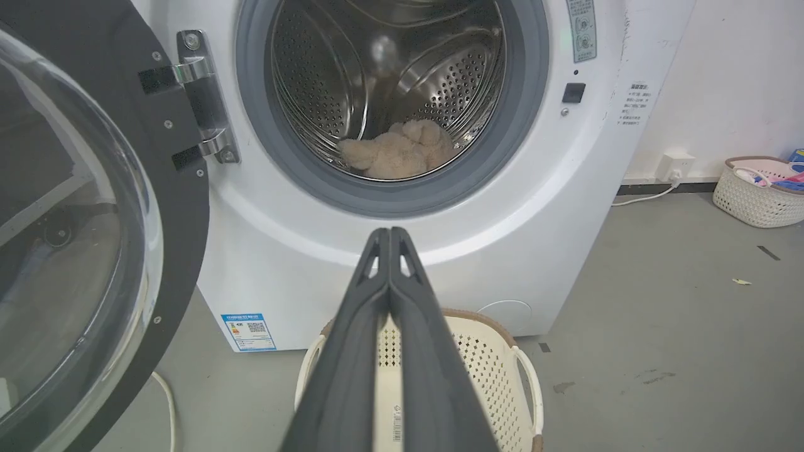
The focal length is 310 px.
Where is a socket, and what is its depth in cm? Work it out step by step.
Pixel: (676, 161)
Endpoints: (668, 181), (682, 149)
Size in the image = √((682 − 668)² + (181 − 149)²) = 35 px
Actual size ≈ 11.9 cm
Distance from the camera = focal length × actual size / size in the image = 310 × 11.9 / 35 = 105.4 cm
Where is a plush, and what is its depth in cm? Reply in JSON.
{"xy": [411, 149], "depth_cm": 58.7}
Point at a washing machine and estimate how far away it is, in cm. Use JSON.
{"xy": [185, 102], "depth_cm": 28.7}
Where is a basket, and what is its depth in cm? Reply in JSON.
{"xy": [490, 352], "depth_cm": 49.3}
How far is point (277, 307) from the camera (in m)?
0.50
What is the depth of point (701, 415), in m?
0.49
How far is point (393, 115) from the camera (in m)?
0.70
